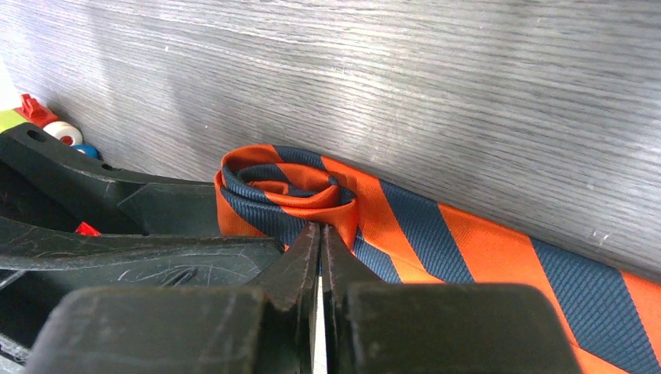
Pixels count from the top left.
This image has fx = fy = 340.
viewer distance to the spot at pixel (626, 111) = 8.9 cm
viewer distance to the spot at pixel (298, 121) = 15.3 cm
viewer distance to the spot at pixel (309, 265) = 9.6 cm
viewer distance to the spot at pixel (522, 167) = 10.9 cm
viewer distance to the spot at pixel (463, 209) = 12.7 cm
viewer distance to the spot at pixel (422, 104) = 11.8 cm
